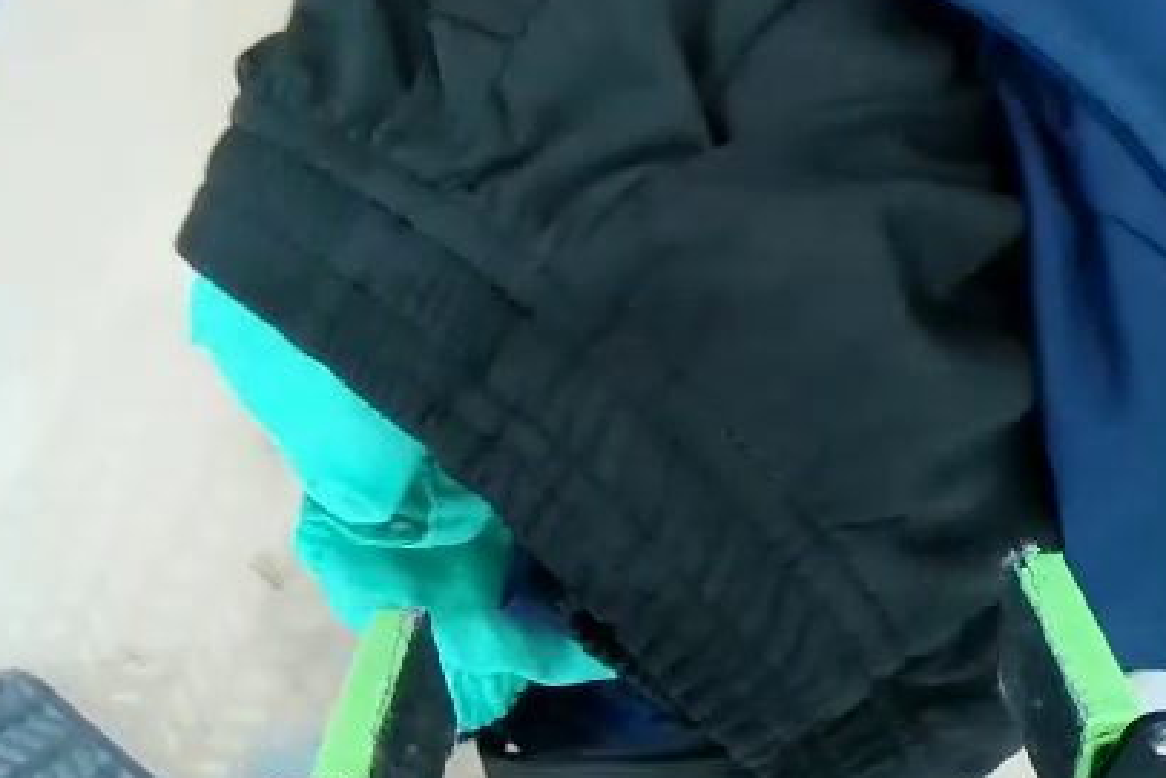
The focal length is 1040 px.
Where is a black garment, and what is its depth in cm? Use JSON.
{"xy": [607, 167], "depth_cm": 16.5}
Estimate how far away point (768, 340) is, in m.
0.159
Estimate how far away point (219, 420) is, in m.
0.275
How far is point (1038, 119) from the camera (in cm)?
16.8
